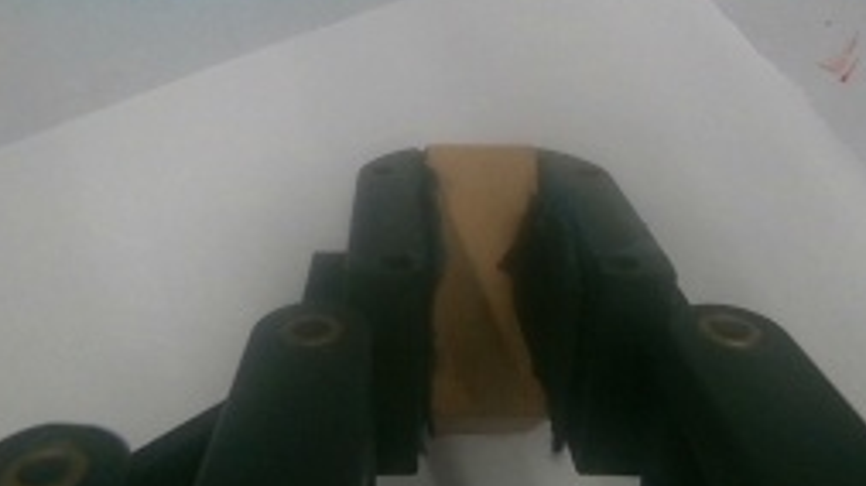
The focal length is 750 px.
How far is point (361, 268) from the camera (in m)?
0.08
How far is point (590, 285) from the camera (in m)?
0.08
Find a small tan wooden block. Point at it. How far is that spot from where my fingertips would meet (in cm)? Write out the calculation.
Where the fingertips would meet: at (475, 238), depth ≈ 11.2 cm
Small tan wooden block: at (484, 316), depth ≈ 9.0 cm
Ahead = object depth − fingertip depth = 9.0 − 11.2 = -2.2 cm
Right of the fingertips ≈ -0.1 cm
Down from the fingertips ≈ 0.8 cm
Straight-line distance = √(ahead² + right² + down²) = √((-2.2)² + (-0.1)² + 0.8²) = 2.3 cm
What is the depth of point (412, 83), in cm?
13.0
